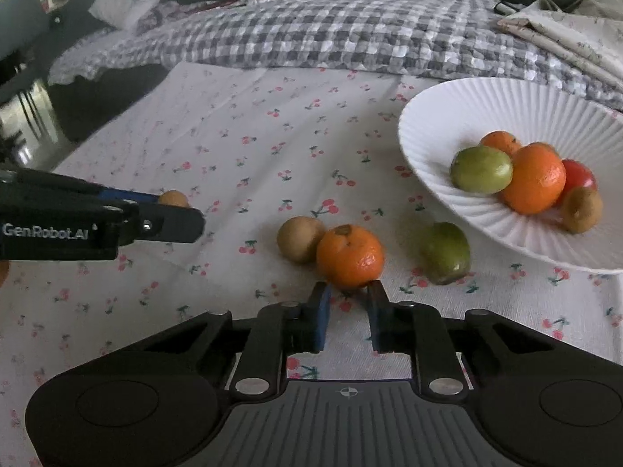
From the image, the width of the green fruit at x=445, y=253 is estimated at 27 millimetres.
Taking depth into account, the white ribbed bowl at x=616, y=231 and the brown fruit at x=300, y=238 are 196 millimetres apart.
